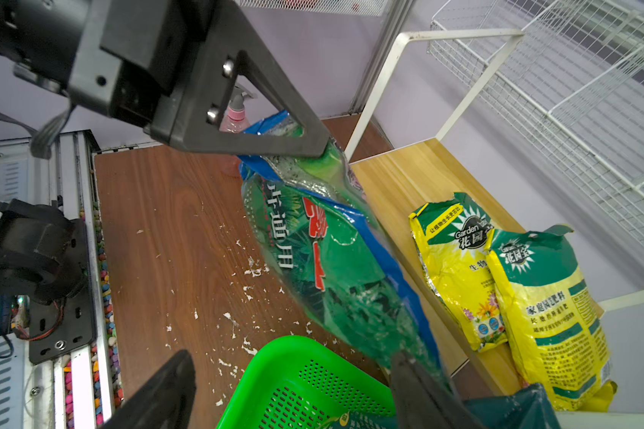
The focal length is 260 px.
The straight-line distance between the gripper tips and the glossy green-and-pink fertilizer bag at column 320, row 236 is 68 millimetres.
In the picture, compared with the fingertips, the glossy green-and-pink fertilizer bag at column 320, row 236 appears higher.
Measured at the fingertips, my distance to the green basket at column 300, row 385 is 331 millimetres.
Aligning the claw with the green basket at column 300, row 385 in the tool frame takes 12 millimetres right and 282 millimetres down.
